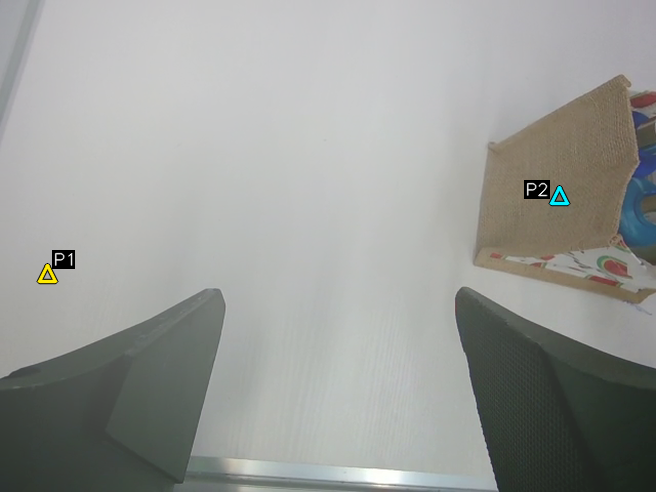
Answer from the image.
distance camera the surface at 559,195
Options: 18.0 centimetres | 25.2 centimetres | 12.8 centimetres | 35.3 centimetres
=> 35.3 centimetres
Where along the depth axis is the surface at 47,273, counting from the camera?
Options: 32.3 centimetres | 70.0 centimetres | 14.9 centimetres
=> 32.3 centimetres
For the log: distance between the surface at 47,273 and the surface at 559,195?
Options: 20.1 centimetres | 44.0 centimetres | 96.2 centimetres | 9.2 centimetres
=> 44.0 centimetres
